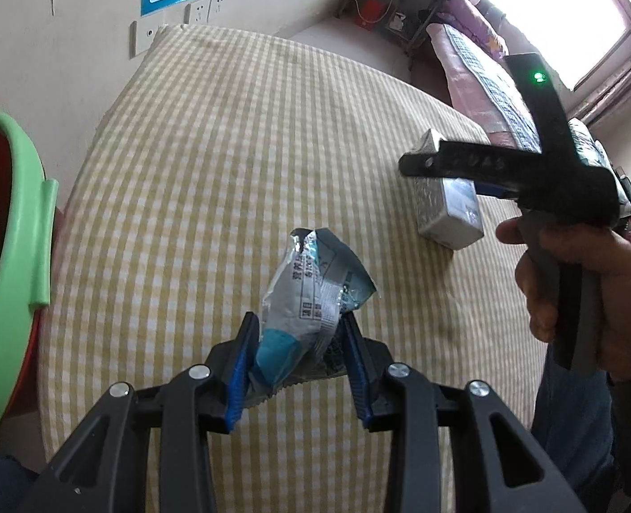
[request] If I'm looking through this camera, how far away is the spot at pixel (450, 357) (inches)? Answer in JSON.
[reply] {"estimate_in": 8}
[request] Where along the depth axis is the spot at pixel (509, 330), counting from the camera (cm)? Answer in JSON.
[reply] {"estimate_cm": 24}
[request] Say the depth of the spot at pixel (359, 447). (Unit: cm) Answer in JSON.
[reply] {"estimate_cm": 14}
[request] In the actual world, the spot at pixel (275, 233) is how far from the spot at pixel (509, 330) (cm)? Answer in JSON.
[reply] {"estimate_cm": 26}
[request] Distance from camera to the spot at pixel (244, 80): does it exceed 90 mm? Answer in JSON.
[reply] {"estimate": true}
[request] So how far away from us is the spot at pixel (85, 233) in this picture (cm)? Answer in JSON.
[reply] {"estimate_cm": 12}
